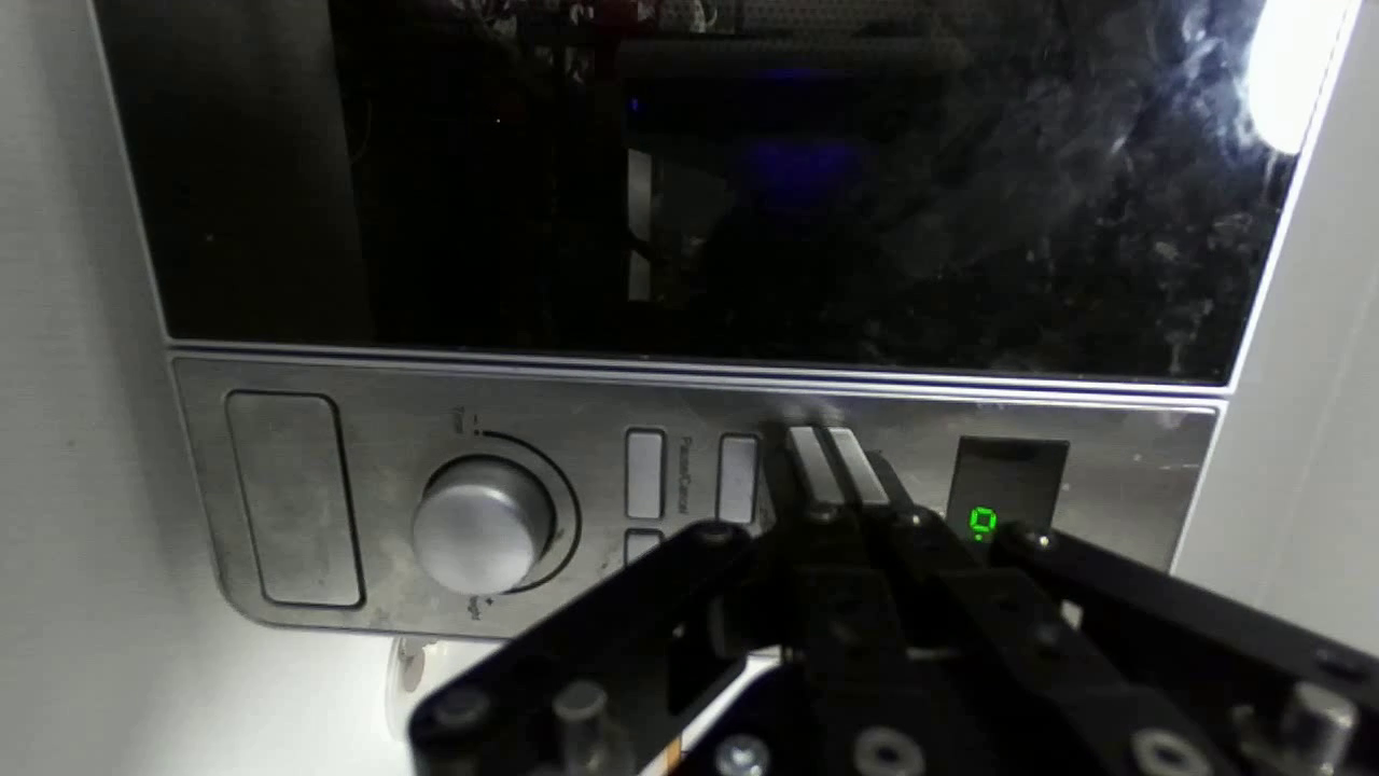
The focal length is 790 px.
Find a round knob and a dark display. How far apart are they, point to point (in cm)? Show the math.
Round knob: at (483, 528), depth ≈ 18.4 cm
Dark display: at (1007, 473), depth ≈ 18.3 cm
Gap in the image plane ≈ 12.2 cm
Depth gap = 18.4 - 18.3 = 0.1 cm
Total distance = √(gap in the image plane² + depth gap²) = √(12.2² + 0.1²) = 12.2 cm
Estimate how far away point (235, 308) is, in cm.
18.0
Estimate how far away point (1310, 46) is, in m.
0.147
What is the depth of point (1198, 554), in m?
0.727
